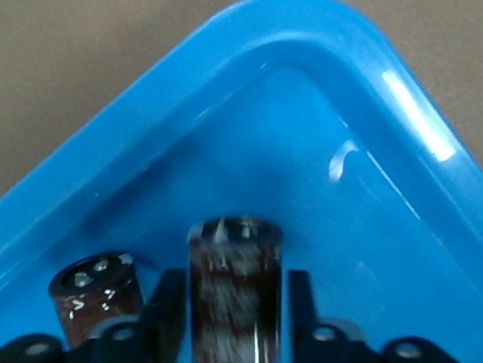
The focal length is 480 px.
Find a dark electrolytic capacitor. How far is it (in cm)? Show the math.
Location: (234, 250)
Edge pixels: (191, 301), (280, 301)
Apparent size = 280 - 191 = 89 px
True size ≈ 2.6 cm
Distance = focal length × true size / apparent size = 480 × 2.6 / 89 = 14.0 cm
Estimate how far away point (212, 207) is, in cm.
17.4
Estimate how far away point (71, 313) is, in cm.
15.6
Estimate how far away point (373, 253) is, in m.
0.18
